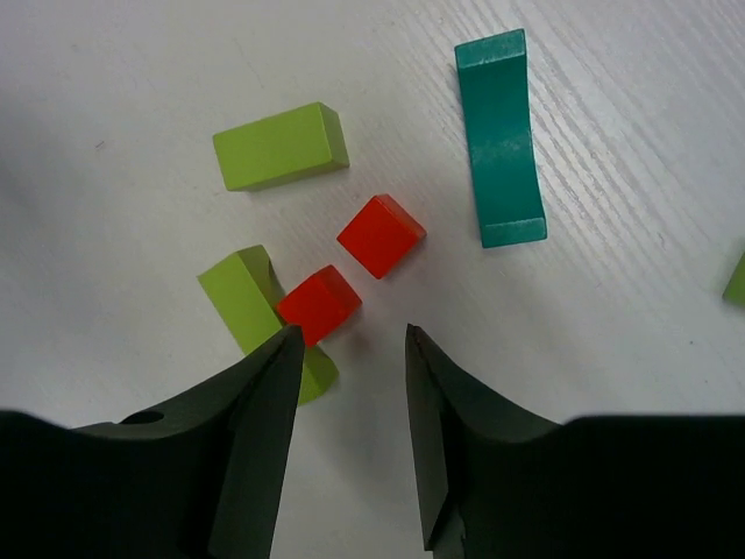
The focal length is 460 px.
Query: In this photo, which way should my eyes move to go from the teal block at pixel x=492, y=64 to the long lime green block at pixel x=241, y=288, left or right?
(A) left
(B) right
Result: A
Query: To line the long lime green block at pixel x=241, y=288 up horizontally with the red cube at pixel x=381, y=233 in the image, which way should it slide, right or left?
(A) right
(B) left
Result: A
